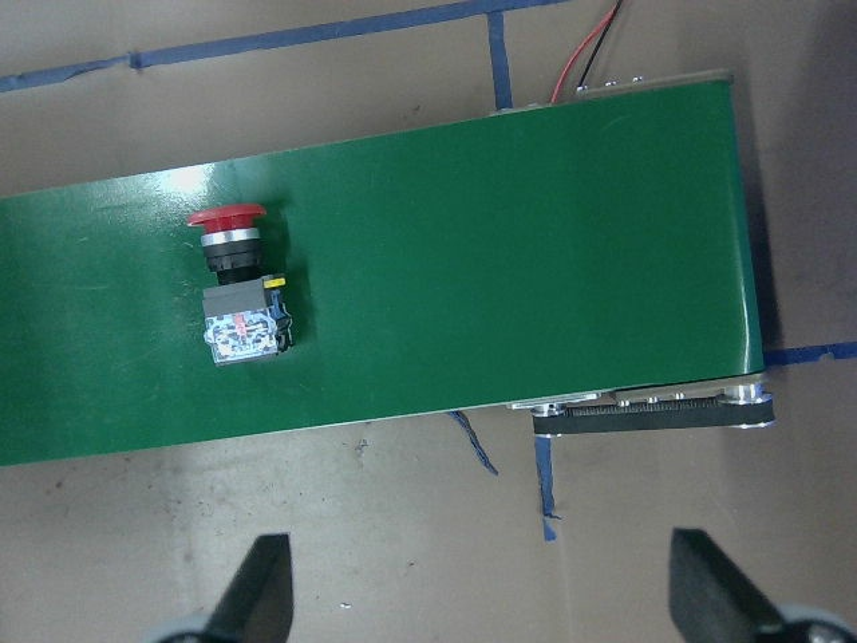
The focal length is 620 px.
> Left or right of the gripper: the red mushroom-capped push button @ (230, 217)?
For the red mushroom-capped push button @ (230, 217), it's left.
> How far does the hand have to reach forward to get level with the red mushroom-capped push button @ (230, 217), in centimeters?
Approx. 17.4 centimeters.
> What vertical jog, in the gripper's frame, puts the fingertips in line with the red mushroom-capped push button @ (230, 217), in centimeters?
The up/down offset of the red mushroom-capped push button @ (230, 217) from the tool axis, in the tool frame, is 9.3 centimeters up.
